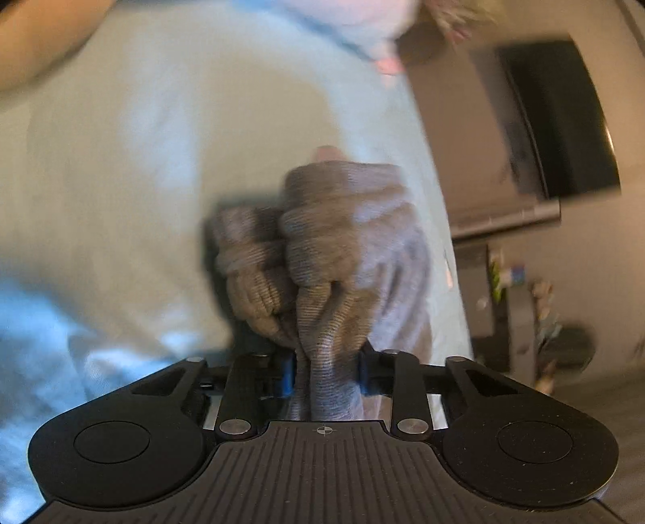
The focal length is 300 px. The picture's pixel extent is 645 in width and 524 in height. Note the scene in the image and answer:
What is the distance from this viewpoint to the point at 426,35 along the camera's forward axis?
1.426 m

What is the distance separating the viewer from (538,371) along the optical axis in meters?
1.670

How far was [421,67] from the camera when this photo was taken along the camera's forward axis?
5.022 feet

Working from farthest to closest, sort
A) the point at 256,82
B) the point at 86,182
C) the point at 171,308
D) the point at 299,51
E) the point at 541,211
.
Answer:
1. the point at 541,211
2. the point at 299,51
3. the point at 256,82
4. the point at 171,308
5. the point at 86,182

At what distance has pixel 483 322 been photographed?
141.2 cm

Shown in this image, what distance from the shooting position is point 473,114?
151.4cm

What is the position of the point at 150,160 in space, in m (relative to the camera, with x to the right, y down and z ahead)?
(-0.066, -0.042, 0.093)

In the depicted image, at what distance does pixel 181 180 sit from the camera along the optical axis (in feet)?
0.345

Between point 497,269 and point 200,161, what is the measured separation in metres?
1.768

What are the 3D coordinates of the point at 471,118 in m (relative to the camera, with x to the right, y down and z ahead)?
(0.882, -0.948, 1.529)

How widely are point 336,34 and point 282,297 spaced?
0.297 metres

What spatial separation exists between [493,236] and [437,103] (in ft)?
2.918

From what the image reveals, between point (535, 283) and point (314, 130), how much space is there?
6.107 feet

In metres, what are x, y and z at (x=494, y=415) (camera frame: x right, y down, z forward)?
(0.041, 0.035, 0.061)

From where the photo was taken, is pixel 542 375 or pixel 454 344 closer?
pixel 454 344

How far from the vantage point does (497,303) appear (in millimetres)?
1466

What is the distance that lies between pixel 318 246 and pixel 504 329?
65.25 inches

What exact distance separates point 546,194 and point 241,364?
1.908m

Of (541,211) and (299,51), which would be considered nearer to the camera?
(299,51)

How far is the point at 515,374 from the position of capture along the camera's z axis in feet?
4.599

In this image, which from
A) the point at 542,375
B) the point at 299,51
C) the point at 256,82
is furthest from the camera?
the point at 542,375

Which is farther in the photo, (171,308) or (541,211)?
(541,211)

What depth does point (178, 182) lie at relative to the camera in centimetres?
10.4
